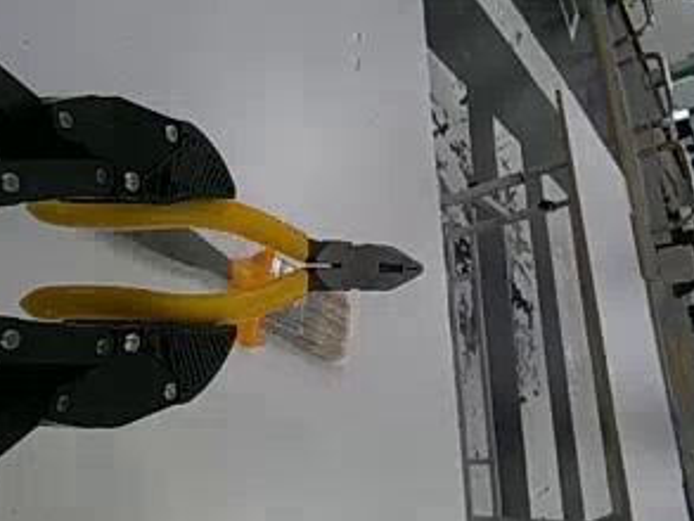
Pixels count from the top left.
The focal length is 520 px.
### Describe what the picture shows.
A black two-fingered gripper is around yellow-handled pliers above a paintbrush on a white surface, with a metal frame off to the right.

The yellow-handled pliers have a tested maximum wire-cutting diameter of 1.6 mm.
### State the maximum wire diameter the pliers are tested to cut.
1.6 mm

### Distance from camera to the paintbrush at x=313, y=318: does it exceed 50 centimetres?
no

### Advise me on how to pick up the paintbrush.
Grip it by the handle, not the bristles.

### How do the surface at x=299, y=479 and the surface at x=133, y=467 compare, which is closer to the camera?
The surface at x=133, y=467, I think.

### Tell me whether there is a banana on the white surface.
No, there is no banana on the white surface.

